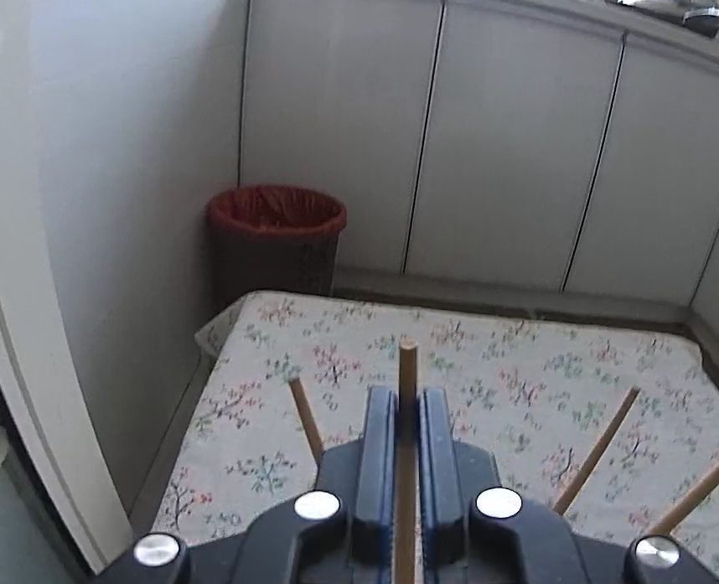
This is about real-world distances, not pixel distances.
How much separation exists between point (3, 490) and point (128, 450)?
0.447m

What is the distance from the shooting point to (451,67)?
97.1cm

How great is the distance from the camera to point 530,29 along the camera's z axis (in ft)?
3.007

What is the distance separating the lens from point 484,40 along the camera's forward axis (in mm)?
938

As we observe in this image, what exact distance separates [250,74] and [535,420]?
88.5 centimetres

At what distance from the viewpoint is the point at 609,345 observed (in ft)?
1.979

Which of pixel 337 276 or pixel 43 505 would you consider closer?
pixel 43 505

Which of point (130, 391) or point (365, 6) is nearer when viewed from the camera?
point (130, 391)

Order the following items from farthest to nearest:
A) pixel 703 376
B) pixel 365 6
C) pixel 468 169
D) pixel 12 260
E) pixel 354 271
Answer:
pixel 354 271
pixel 468 169
pixel 365 6
pixel 703 376
pixel 12 260

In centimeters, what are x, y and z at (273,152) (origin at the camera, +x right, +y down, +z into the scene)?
(-19.1, -30.2, 109.0)

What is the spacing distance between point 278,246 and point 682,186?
94.8 centimetres

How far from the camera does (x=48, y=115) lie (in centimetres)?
40.3

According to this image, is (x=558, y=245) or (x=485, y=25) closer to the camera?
(x=485, y=25)

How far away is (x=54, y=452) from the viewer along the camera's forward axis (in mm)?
284

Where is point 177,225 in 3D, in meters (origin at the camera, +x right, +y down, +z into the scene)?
(-0.299, -0.106, 0.801)

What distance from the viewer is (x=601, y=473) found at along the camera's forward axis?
424 millimetres

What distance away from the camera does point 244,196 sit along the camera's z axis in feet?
3.381

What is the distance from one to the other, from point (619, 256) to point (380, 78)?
0.718 metres

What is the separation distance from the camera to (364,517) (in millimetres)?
77

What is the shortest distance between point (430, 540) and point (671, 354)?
664 millimetres

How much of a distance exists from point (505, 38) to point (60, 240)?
891 millimetres

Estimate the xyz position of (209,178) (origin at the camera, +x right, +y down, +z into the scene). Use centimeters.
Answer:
(-28.5, -21.2, 93.2)

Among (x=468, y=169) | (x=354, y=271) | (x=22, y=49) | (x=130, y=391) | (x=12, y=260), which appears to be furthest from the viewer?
(x=354, y=271)
